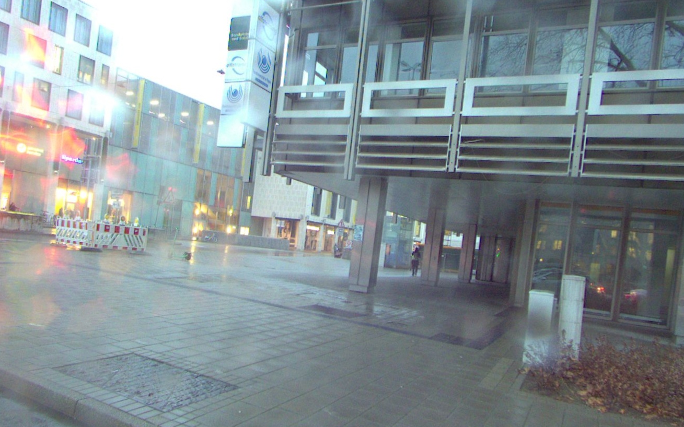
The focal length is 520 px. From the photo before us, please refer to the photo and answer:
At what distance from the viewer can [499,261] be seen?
115 feet

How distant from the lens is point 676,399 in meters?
5.93

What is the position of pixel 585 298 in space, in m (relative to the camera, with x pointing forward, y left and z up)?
(7.44, -3.39, -1.16)

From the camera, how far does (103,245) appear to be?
18.7 m

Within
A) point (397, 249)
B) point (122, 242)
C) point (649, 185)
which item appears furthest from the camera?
point (397, 249)

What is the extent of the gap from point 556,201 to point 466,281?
13.3 m

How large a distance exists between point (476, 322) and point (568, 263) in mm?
4910

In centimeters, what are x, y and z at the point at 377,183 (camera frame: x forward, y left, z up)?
(1429, -93, 77)

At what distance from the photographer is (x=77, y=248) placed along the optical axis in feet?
63.7

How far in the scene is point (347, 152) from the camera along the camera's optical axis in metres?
13.1

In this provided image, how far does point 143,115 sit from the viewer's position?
198 ft

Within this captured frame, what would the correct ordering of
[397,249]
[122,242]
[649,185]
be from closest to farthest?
1. [649,185]
2. [122,242]
3. [397,249]

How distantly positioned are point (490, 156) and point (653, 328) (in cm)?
642

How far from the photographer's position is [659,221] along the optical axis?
15853mm

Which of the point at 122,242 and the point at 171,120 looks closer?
the point at 122,242

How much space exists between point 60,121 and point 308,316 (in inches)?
1876

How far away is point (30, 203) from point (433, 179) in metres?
48.3

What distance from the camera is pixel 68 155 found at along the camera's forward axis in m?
52.0

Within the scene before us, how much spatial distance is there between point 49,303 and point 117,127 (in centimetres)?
5497

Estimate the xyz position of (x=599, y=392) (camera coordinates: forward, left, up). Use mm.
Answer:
(6089, -2963, -1993)

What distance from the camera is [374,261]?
46.6 feet

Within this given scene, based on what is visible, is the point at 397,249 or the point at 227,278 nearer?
the point at 227,278

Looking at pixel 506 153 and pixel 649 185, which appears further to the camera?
pixel 506 153
